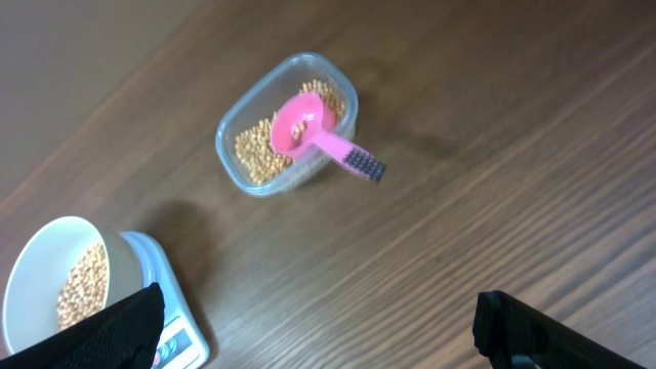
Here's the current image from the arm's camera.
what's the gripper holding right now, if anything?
The gripper isn't holding anything, its fingers are apart and empty.
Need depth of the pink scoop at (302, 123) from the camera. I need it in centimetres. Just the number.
38.5
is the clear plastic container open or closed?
open, no lid on
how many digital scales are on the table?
There is one scale.
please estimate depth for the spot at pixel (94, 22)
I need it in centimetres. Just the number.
49.2
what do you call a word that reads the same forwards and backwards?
a palindrome
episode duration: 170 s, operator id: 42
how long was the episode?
The episode lasted 170 s.
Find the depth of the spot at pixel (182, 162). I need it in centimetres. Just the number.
48.5
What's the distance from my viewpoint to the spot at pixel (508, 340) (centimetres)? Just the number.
8.2
